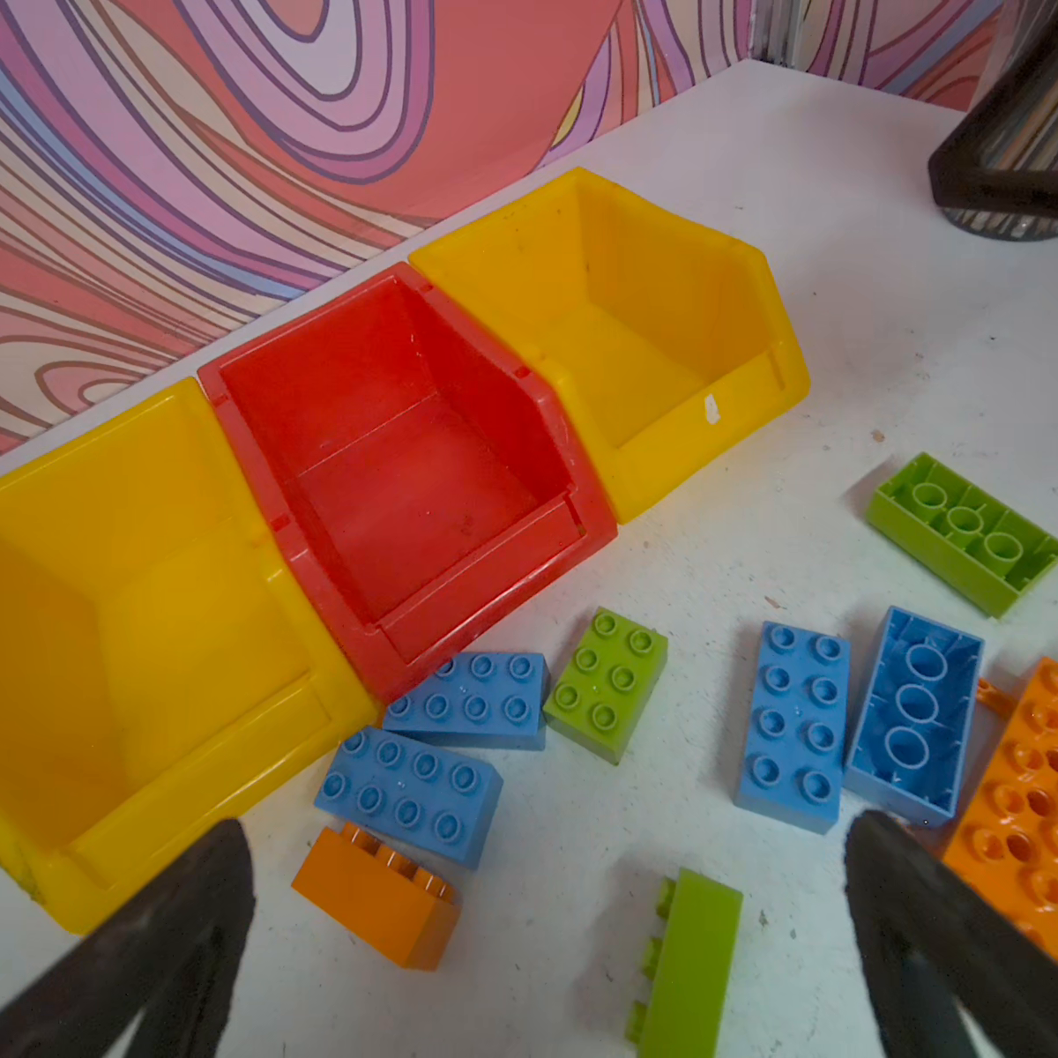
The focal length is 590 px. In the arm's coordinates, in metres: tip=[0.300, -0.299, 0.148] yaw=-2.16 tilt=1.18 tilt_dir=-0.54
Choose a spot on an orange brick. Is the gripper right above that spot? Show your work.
Orange brick: at (374, 904)
Going straight down, the gripper lands at: (591, 960)
Offset right in the picture: about -0.067 m
Offset up in the picture: about 0.013 m
Picture right, in the arm's axes = (cos(yaw), sin(yaw)) = (cos(-2.16), sin(-2.16)) = (-0.556, -0.831)
Picture up, in the arm's axes = (-sin(yaw), cos(yaw)) = (0.831, -0.556)
Move = offset right * picture right + offset up * picture up = -0.067 * (-0.556, -0.831) + 0.013 * (0.831, -0.556) = (0.048, 0.048) m
Goal = tip + move = (0.300, -0.299) + (0.048, 0.048) = (0.348, -0.251) m
Distance to move = sqrt(0.048^2 + 0.048^2) = 0.068 m
Lined up (within 0.02 m)? 0.068 >= 0.02, so no
